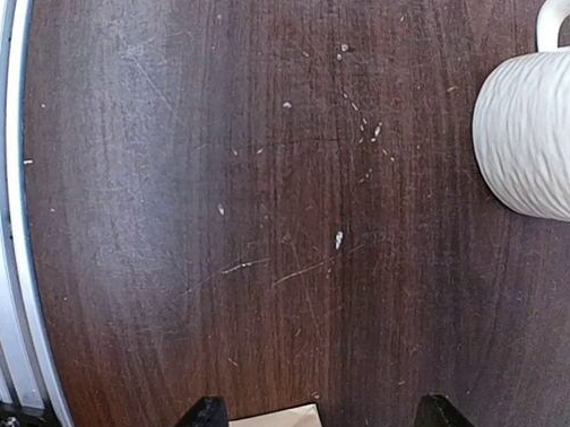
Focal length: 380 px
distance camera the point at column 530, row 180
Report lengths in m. Estimated at 0.16 m.
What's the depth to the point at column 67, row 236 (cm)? Close to 20 cm.
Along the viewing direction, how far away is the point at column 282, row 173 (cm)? About 20 cm from the camera.
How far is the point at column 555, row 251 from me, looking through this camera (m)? The camera is 0.22 m from the point at column 555, row 251.
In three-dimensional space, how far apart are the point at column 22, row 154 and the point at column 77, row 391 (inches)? Approximately 6 in.
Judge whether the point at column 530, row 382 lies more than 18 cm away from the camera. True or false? true
